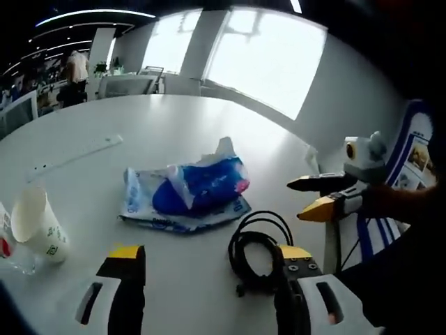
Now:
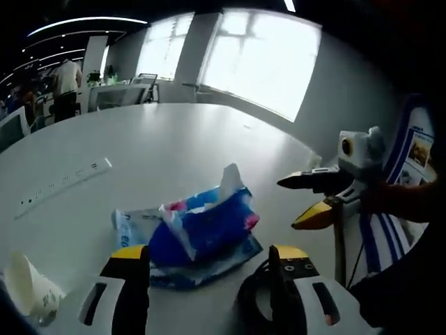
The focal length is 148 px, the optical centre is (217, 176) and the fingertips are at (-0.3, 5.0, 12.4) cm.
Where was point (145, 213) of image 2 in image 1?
[152, 172]
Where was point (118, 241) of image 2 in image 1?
[128, 191]
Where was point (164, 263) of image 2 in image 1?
[165, 211]
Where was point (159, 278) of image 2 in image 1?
[159, 221]
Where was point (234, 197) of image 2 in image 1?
[226, 162]
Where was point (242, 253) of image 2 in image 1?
[232, 211]
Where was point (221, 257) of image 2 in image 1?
[214, 211]
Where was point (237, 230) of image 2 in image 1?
[229, 191]
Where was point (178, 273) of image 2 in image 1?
[175, 220]
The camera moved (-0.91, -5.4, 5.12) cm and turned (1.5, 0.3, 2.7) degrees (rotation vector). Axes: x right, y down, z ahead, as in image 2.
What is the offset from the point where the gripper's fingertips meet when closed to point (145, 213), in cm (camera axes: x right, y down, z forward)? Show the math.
Same point in image 1: (152, 172)
Lens distortion: too large to triangulate
Depth by eye ~ 21.9 cm
Right of the camera ~ -12.0 cm
Down from the camera ~ 6.0 cm
From the fingertips = (right, down, depth) - fingertips = (-12.0, 6.0, 21.9) - (-0.3, 5.0, 12.4) = (-11.7, 1.0, 9.5) cm
Between the fingers? no
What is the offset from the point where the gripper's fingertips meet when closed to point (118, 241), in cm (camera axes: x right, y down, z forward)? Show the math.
Same point in image 1: (128, 191)
Lens distortion: too large to triangulate
Depth by eye ~ 16.7 cm
Right of the camera ~ -14.6 cm
Down from the camera ~ 9.5 cm
From the fingertips = (right, down, depth) - fingertips = (-14.6, 9.5, 16.7) - (-0.3, 5.0, 12.4) = (-14.3, 4.5, 4.3) cm
Between the fingers? no
